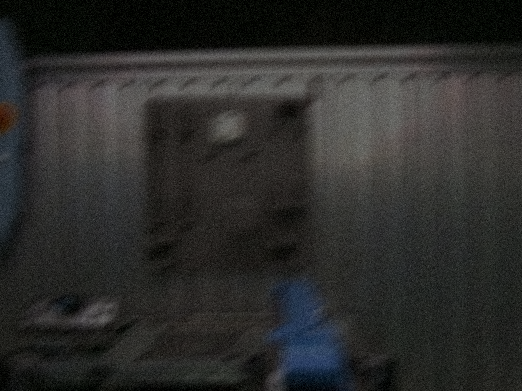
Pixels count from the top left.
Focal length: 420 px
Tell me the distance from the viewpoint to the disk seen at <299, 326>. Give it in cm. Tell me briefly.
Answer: 17.6 centimetres, roughly.
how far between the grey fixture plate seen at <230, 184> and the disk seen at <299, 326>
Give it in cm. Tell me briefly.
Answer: About 35.9 centimetres apart.
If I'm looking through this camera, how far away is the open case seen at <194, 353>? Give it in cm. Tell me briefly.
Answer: Maybe 38.2 centimetres.
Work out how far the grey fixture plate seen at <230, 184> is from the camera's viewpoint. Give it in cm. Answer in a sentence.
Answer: I'd estimate 52.4 centimetres.
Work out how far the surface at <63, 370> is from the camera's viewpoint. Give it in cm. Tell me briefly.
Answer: Maybe 35.6 centimetres.
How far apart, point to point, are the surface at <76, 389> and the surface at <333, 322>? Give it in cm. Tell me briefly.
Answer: Somewhere around 32.8 centimetres.
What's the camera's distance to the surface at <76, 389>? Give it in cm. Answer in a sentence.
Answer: I'd estimate 50.2 centimetres.
